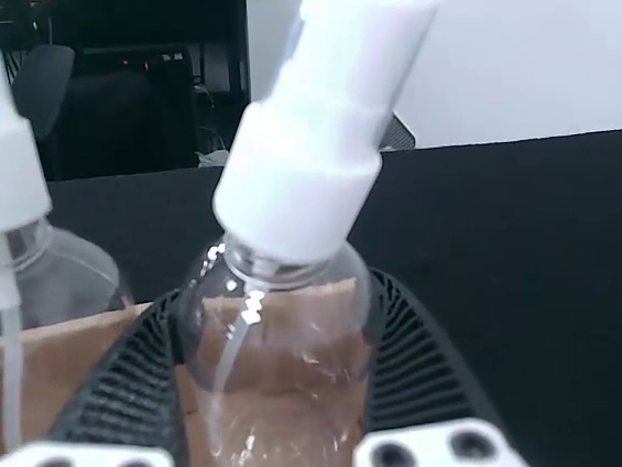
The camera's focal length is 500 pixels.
Based on this photo, what's the distance between point (160, 215) and point (115, 137)? I need it in mm.
Looks like 875 mm.
What's the distance to point (581, 175) from the camera position? I need it in mm.
I'd estimate 313 mm.
How far is point (480, 319) from where the picture was taken? I need it in mm.
The depth is 218 mm.
Along the viewing direction, how far away is point (71, 458)? I need it in mm.
About 74 mm.
Can you tell how far point (160, 215) is from the camera? I need it in mm.
Roughly 266 mm from the viewpoint.
Estimate depth: point (516, 155). I need it in mm.
It's about 329 mm away.
Which would the camera see as farther away: point (115, 137) or point (117, 384)?
Point (115, 137) is further away.
